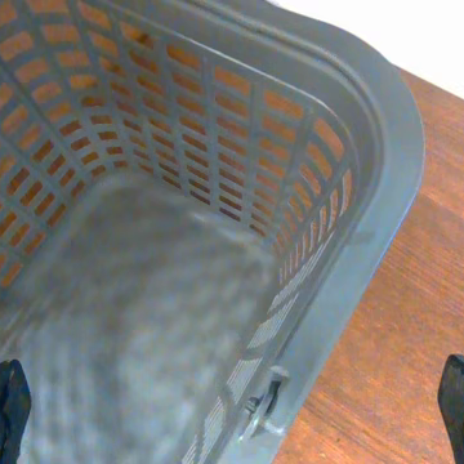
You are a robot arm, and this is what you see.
1. If I want the fingers aimed exactly at the grey basket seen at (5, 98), how do I shift them without going forward (meters)? A rough figure will do.
left 0.19 m and up 0.02 m
2. What's the distance from my viewpoint to the grey basket (meters)? A rough figure will do.
0.34 m
